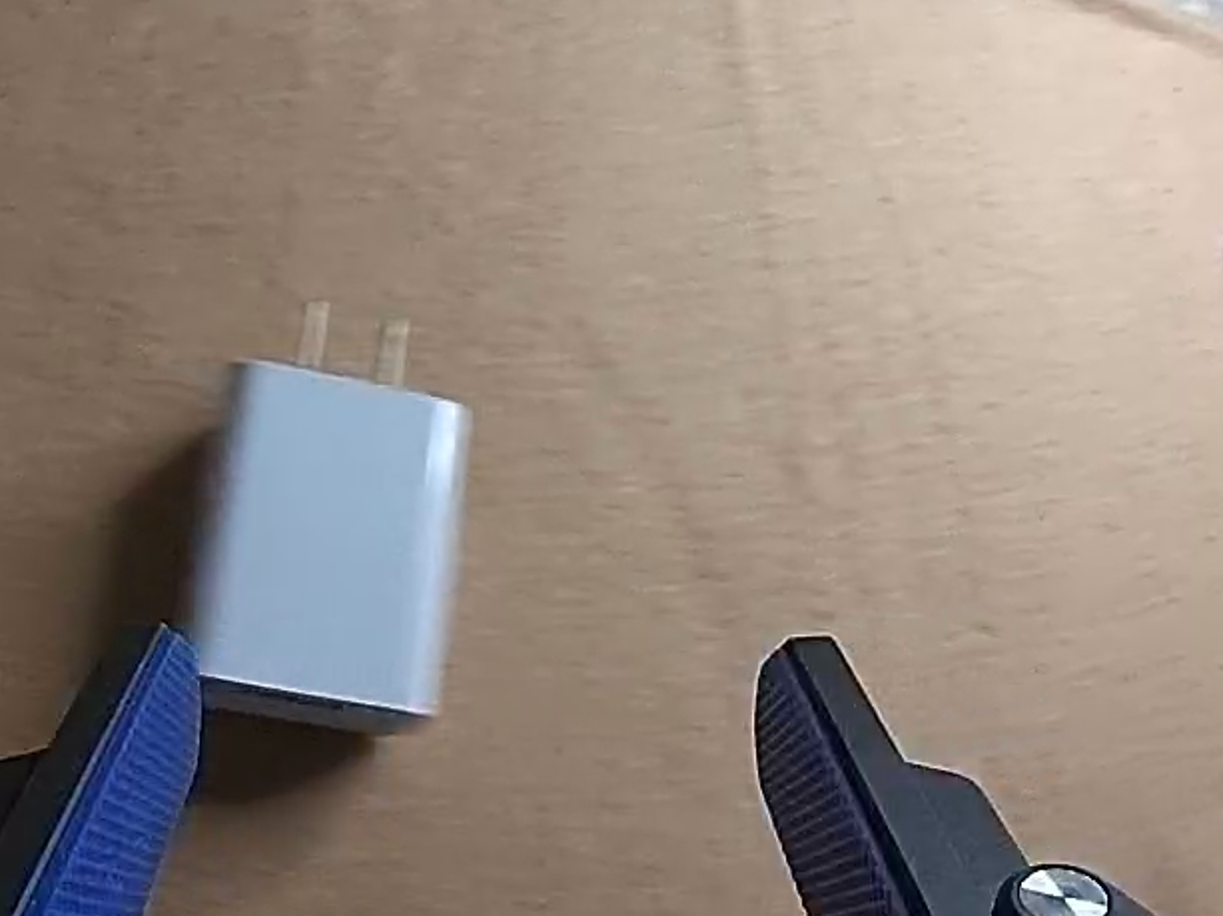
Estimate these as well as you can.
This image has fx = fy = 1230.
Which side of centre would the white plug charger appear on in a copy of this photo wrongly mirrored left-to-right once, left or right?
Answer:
right
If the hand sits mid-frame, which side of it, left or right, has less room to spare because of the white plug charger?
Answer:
left
